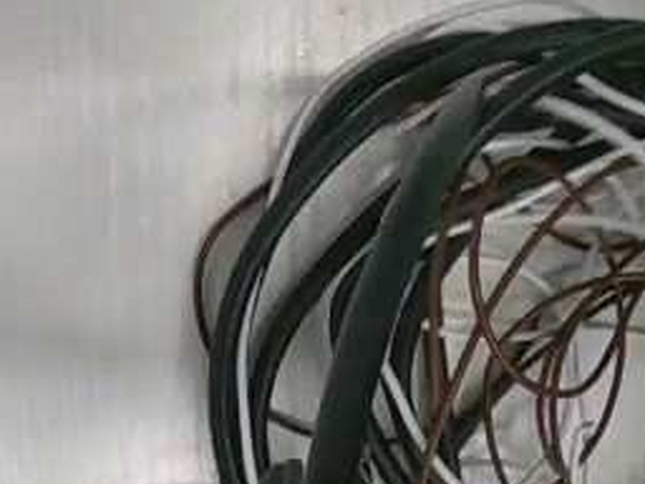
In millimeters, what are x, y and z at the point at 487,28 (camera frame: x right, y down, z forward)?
(36, -46, 222)

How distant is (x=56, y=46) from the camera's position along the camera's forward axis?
0.209 metres

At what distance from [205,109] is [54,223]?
0.131 ft

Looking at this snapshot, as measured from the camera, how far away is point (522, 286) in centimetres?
23.2

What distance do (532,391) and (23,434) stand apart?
4.65 inches

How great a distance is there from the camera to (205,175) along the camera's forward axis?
8.53 inches

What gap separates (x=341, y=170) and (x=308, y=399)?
0.172 feet

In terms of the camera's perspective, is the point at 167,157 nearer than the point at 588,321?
Yes

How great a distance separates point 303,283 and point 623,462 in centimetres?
9.5

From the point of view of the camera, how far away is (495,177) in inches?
8.53

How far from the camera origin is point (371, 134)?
211mm

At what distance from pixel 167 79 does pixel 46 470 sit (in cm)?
9.0

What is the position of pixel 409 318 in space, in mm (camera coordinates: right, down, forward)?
(20, 18, 224)

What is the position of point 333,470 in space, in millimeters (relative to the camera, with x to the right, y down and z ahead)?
(1, 26, 111)

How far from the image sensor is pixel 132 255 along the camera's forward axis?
0.708ft

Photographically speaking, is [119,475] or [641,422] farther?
[641,422]

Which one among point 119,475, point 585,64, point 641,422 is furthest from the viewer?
point 641,422

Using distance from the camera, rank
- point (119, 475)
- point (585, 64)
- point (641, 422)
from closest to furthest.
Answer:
point (585, 64) → point (119, 475) → point (641, 422)

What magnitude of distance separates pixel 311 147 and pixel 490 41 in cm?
4.3

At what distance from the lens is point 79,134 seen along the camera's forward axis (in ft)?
0.693

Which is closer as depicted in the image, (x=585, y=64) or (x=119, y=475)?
(x=585, y=64)

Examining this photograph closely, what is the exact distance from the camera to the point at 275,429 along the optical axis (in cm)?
22.5

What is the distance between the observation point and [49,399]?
216 millimetres
